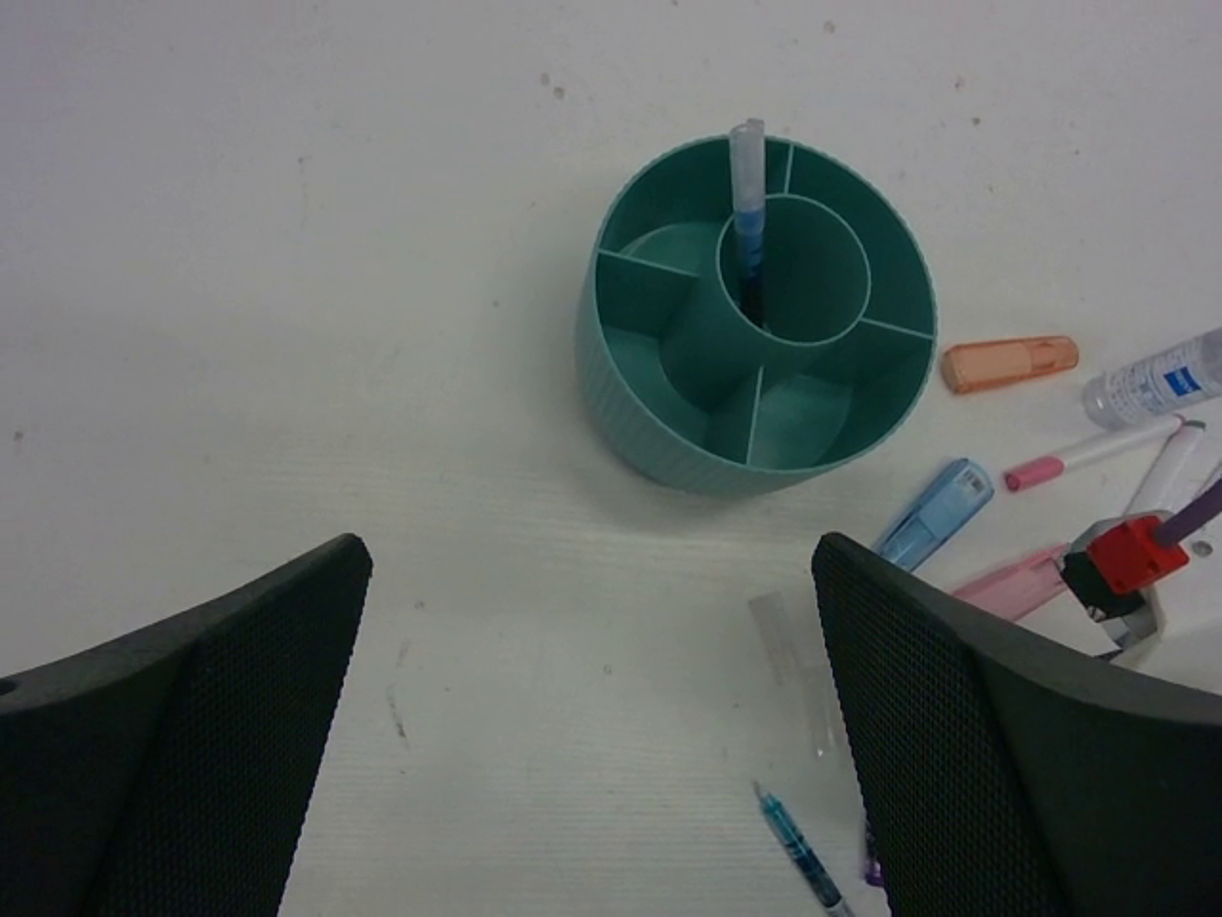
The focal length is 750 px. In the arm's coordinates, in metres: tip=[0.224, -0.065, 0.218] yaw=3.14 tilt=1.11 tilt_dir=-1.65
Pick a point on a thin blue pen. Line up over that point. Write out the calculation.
Thin blue pen: pixel (778, 820)
Going straight down, the gripper lands at: (527, 632)
Error right in the picture ≈ 0.120 m
Error up in the picture ≈ -0.087 m
Picture right, in the arm's axes = (cos(yaw), sin(yaw)) = (cos(3.14), sin(3.14)) = (-1.000, 0.002)
Picture up, in the arm's axes = (-sin(yaw), cos(yaw)) = (-0.002, -1.000)
Move = error right × picture right + error up × picture up = 0.120 × (-1.000, 0.002) + (-0.087) × (-0.002, -1.000) = (-0.120, 0.087) m
New position = tip + move = (0.224, -0.065) + (-0.120, 0.087) = (0.104, 0.022) m
Distance to move = √((-0.120)² + 0.087²) = 0.148 m
Already lined up (within 0.02 m)? 0.148 ≥ 0.02, so no
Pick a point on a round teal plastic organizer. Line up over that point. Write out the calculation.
Round teal plastic organizer: pixel (715, 402)
Going straight down, the gripper lands at: (527, 632)
Error right in the picture ≈ 0.081 m
Error up in the picture ≈ 0.102 m
Picture right, in the arm's axes = (cos(yaw), sin(yaw)) = (cos(3.14), sin(3.14)) = (-1.000, 0.002)
Picture up, in the arm's axes = (-sin(yaw), cos(yaw)) = (-0.002, -1.000)
Move = error right × picture right + error up × picture up = 0.081 × (-1.000, 0.002) + 0.102 × (-0.002, -1.000) = (-0.081, -0.102) m
New position = tip + move = (0.224, -0.065) + (-0.081, -0.102) = (0.143, -0.167) m
Distance to move = √((-0.081)² + (-0.102)²) = 0.130 m
Already lined up (within 0.02 m)? 0.130 ≥ 0.02, so no
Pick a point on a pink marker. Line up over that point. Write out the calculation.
Pink marker: pixel (1100, 447)
Going straight down, the gripper lands at: (527, 632)
Error right in the picture ≈ 0.320 m
Error up in the picture ≈ 0.103 m
Picture right, in the arm's axes = (cos(yaw), sin(yaw)) = (cos(3.14), sin(3.14)) = (-1.000, 0.002)
Picture up, in the arm's axes = (-sin(yaw), cos(yaw)) = (-0.002, -1.000)
Move = error right × picture right + error up × picture up = 0.320 × (-1.000, 0.002) + 0.103 × (-0.002, -1.000) = (-0.320, -0.102) m
New position = tip + move = (0.224, -0.065) + (-0.320, -0.102) = (-0.096, -0.167) m
Distance to move = √((-0.320)² + (-0.102)²) = 0.336 m
Already lined up (within 0.02 m)? 0.336 ≥ 0.02, so no
